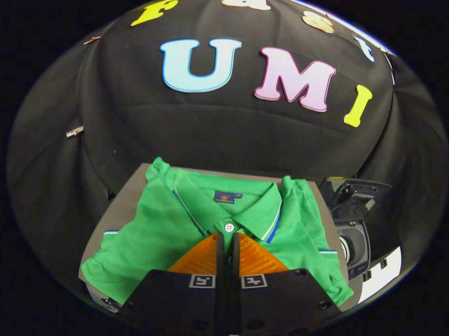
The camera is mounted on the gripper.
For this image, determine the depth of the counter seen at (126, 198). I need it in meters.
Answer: 0.219 m
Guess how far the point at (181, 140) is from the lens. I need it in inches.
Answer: 27.3 in
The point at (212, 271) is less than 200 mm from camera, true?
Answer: yes
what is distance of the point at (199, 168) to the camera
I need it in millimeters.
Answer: 803 mm
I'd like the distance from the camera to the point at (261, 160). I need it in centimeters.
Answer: 77.7 cm
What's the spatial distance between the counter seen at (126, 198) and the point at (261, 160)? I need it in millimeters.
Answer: 678 mm
